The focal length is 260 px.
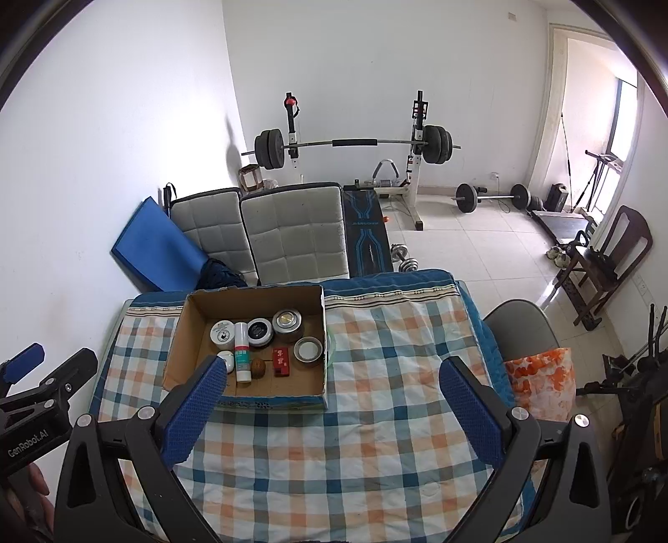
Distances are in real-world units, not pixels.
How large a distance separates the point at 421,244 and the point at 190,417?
1899mm

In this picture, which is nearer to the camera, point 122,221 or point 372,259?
point 122,221

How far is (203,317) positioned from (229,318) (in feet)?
0.232

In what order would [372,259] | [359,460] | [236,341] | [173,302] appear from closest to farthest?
[359,460], [236,341], [173,302], [372,259]

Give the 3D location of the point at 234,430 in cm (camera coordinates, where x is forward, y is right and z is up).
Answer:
(42.7, -19.3, -29.6)

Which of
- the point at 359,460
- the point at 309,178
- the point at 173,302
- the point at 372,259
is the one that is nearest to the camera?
the point at 359,460

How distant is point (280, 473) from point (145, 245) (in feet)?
2.832

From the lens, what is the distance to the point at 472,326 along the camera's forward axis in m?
0.525

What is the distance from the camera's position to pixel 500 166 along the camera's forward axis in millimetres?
1992

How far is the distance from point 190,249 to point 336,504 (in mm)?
1055

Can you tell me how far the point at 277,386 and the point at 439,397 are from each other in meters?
0.332

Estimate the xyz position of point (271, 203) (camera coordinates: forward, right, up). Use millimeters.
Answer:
(876, -213, 282)

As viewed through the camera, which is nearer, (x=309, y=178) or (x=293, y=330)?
(x=293, y=330)

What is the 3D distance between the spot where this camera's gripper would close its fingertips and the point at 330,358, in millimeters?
421

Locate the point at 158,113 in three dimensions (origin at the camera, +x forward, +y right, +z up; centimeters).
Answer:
(76.7, -77.3, 75.6)

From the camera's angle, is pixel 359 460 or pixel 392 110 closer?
pixel 359 460

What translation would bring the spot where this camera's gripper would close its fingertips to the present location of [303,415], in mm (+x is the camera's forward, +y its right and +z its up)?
(321, -55, -221)

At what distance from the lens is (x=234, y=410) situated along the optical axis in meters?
0.458

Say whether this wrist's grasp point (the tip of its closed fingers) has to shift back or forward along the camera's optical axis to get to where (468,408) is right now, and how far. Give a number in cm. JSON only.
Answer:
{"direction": "back", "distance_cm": 4.8}

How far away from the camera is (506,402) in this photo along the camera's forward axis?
0.398 m

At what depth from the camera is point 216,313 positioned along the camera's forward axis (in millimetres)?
599

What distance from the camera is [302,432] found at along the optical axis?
1.402 feet

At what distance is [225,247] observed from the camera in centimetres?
107.2

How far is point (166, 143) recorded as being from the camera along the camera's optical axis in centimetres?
88.8

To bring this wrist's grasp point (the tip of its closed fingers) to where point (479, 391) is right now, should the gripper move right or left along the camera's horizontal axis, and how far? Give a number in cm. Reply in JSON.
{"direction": "right", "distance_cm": 5.5}

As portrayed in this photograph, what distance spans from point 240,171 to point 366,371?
74.68 inches

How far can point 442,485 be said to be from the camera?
1.056ft
